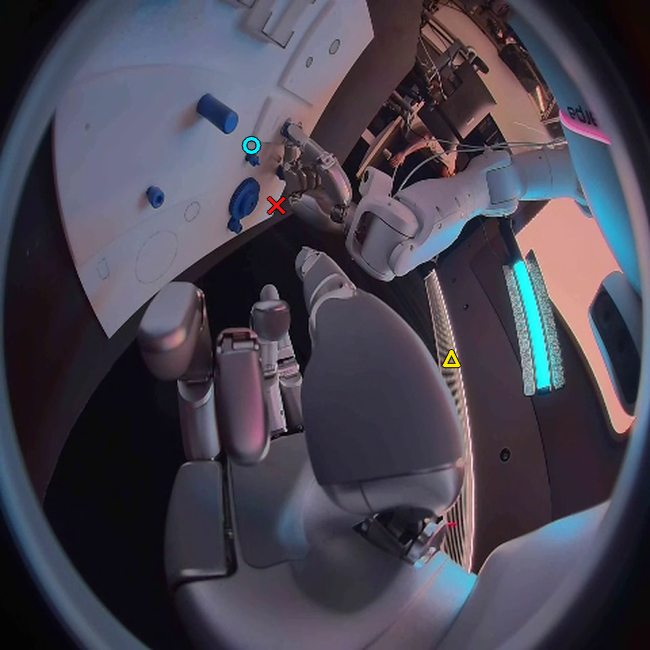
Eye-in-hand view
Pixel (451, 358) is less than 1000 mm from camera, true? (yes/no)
No
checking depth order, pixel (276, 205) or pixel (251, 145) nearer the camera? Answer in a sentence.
Pixel (276, 205) and pixel (251, 145) differ in depth, and the closer of them is pixel (251, 145).
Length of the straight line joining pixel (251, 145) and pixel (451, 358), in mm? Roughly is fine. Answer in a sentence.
The vector from pixel (251, 145) to pixel (451, 358) has a length of 2060 mm.
